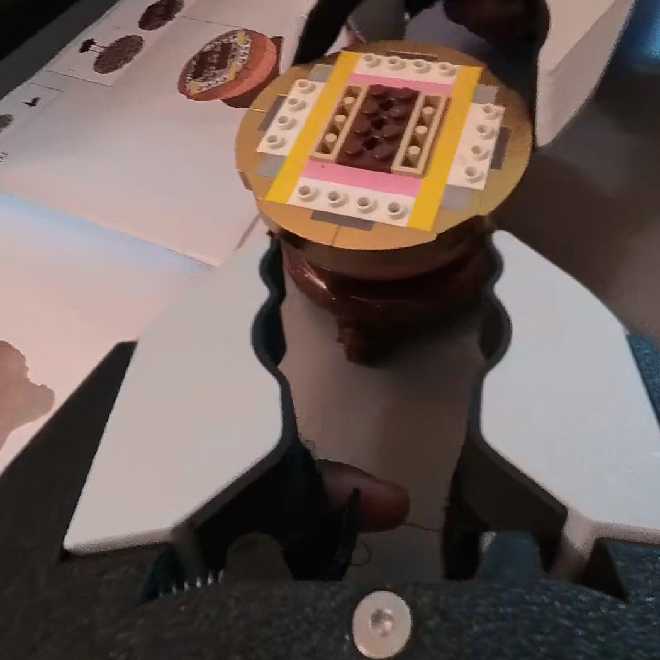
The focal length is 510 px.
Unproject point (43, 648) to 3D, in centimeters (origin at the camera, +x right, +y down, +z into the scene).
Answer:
(-2.9, 3.2, 6.0)

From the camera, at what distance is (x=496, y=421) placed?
75 millimetres

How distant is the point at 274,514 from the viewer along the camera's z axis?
0.079m

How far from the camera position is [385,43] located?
15.6 centimetres

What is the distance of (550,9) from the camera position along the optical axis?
12.5 centimetres

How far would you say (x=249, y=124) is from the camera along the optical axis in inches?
5.83

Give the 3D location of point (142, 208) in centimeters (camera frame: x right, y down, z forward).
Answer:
(-7.9, -5.4, 22.4)

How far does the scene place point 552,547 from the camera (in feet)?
0.220

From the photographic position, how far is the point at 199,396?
0.085 m

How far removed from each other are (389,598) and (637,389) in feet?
0.166

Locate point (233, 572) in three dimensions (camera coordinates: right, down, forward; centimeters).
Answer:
(-1.0, 2.7, 6.2)

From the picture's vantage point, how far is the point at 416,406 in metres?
0.167

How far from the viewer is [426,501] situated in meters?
0.155
